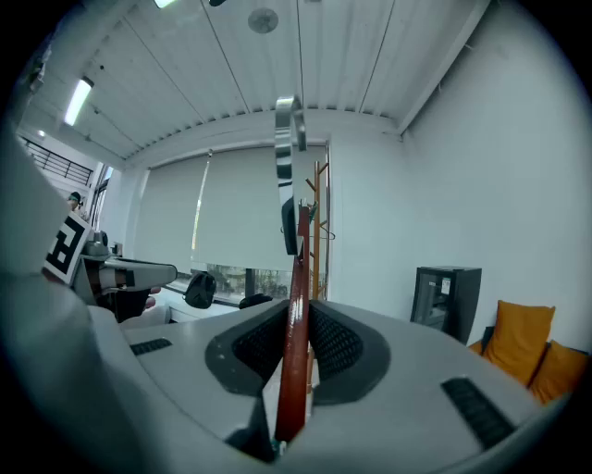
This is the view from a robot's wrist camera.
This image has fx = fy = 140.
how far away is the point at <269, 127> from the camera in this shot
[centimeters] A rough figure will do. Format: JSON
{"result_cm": 154}

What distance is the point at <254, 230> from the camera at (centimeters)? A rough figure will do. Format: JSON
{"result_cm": 161}

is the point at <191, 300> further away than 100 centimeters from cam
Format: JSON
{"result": true}

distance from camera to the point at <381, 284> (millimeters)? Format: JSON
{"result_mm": 1257}

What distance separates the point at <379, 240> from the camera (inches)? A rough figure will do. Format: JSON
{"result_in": 52}

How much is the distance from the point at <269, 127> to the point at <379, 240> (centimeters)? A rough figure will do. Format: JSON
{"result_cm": 189}

